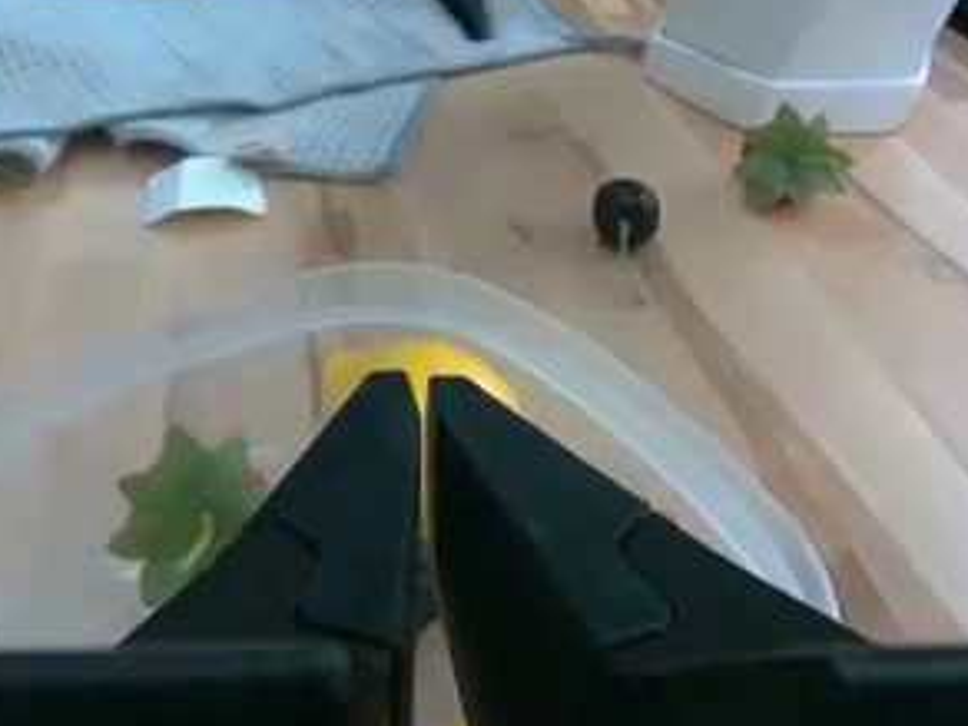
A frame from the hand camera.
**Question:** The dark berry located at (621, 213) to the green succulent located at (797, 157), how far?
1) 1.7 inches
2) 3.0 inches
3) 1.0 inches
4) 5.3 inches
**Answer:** 2)

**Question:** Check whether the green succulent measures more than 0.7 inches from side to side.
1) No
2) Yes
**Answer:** 2)

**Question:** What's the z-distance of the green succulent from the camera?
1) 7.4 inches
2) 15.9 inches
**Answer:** 2)

